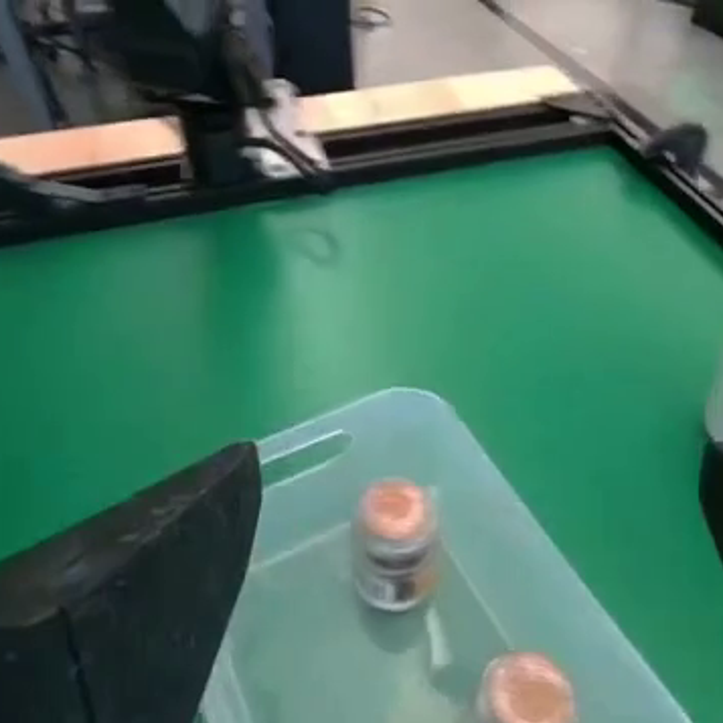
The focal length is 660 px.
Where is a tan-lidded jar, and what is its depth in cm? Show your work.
Position in the image: (525, 699)
Endpoints: (480, 690), (572, 690)
Apparent size = 572 − 480 = 92 px
Physical size ≈ 3.2 cm
Distance = focal length × physical size ÷ apparent size = 660 × 3.2 ÷ 92 = 23.0 cm
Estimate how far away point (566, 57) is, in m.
3.03
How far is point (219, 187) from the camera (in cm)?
55.0
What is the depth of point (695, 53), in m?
3.08
